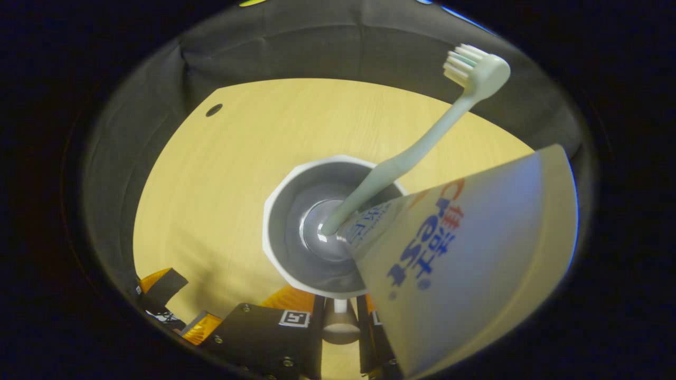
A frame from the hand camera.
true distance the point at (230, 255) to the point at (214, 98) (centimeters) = 53.6
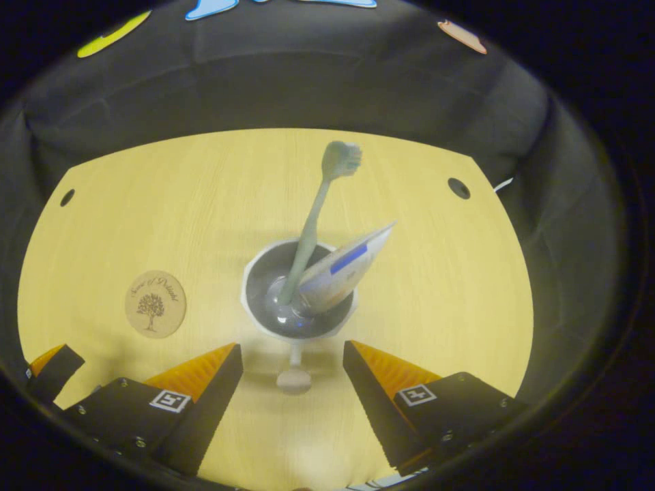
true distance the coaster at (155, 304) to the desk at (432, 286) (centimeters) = 33.9
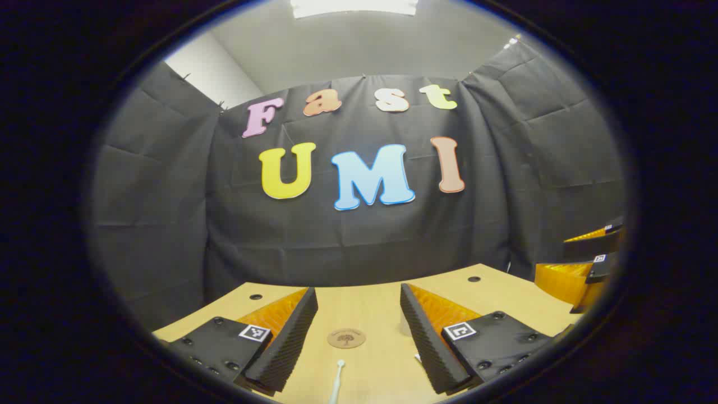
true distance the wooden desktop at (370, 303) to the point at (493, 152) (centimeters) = 112.6
